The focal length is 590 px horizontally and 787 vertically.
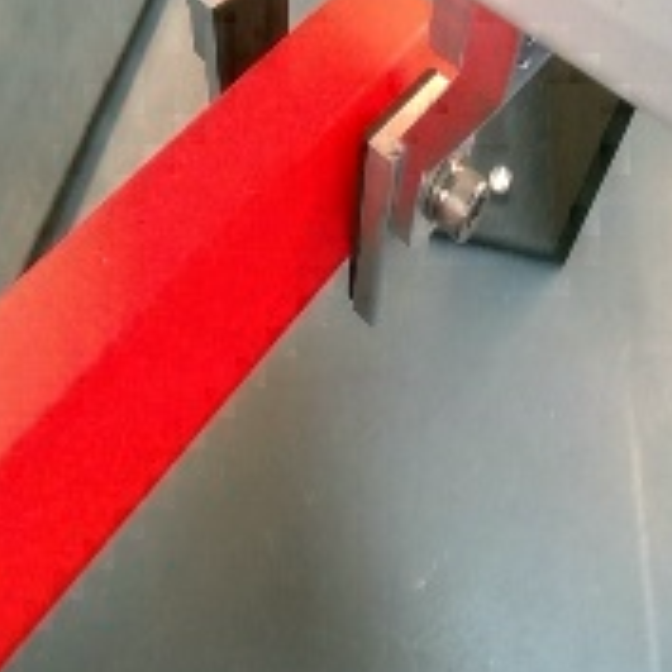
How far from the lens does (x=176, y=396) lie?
112 millimetres

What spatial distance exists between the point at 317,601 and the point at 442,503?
0.174 feet

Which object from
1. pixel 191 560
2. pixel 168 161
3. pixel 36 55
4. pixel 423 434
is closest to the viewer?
pixel 168 161

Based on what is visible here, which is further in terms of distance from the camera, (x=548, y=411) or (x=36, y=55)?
(x=36, y=55)

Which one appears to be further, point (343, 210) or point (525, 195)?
point (525, 195)

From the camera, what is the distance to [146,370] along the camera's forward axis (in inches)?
4.07

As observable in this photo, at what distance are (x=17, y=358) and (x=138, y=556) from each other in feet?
0.40

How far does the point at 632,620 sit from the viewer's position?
0.676 feet

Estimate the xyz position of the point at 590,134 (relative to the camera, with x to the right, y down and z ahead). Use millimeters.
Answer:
(99, -59, 238)

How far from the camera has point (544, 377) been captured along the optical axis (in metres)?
0.24

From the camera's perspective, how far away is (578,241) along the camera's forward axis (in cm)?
27.7

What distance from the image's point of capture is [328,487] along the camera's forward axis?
0.712ft

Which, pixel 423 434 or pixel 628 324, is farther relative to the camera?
pixel 628 324

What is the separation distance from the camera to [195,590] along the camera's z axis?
0.646ft

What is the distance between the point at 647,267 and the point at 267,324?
21.2 centimetres

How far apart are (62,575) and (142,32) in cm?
27.5

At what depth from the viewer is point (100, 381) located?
96 mm

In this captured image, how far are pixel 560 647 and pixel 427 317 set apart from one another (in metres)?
0.10

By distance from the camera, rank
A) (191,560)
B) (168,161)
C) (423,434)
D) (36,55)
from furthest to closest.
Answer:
(36,55)
(423,434)
(191,560)
(168,161)

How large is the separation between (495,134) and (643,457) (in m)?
0.13

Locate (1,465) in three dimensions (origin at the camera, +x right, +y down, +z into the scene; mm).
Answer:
(-51, 15, 86)

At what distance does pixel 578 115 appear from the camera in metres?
0.25

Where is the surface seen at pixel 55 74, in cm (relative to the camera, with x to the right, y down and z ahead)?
(-13.1, -9.2, 26.4)
